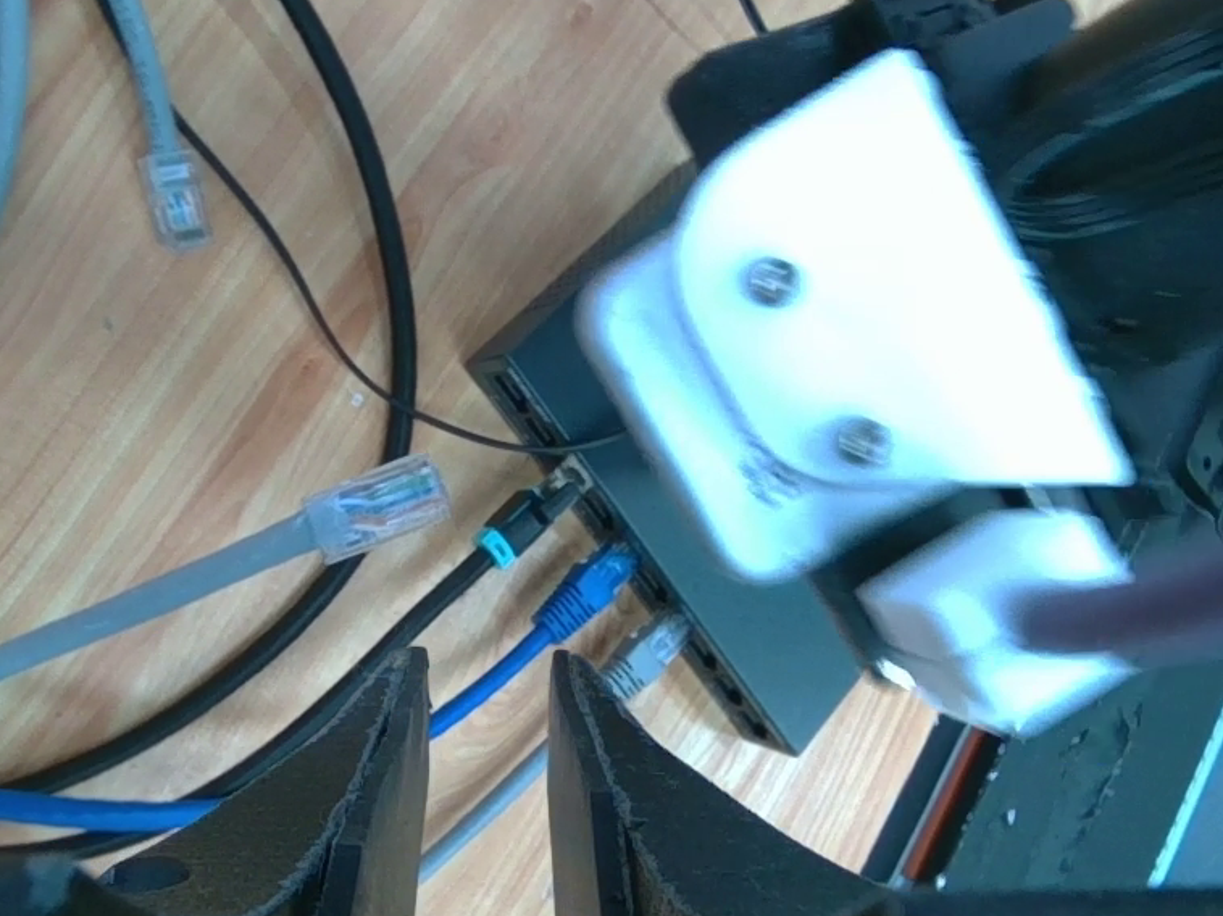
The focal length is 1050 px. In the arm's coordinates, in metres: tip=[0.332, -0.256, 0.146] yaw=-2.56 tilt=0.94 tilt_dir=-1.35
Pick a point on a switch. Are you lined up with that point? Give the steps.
Switch: at (705, 629)
Going straight down, the gripper lands at: (264, 616)
Error right in the image: about 0.125 m
Error up in the image: about -0.005 m
Image right, in the arm's axes = (cos(yaw), sin(yaw)) = (cos(-2.56), sin(-2.56)) = (-0.836, -0.549)
Image up, in the arm's axes = (-sin(yaw), cos(yaw)) = (0.549, -0.836)
Move = error right * image right + error up * image up = 0.125 * (-0.836, -0.549) + (-0.005) * (0.549, -0.836) = (-0.107, -0.064) m
New position = tip + move = (0.332, -0.256) + (-0.107, -0.064) = (0.225, -0.320) m
Distance to move = sqrt((-0.107)^2 + (-0.064)^2) = 0.125 m
Lined up (within 0.02 m)? 0.125 >= 0.02, so no
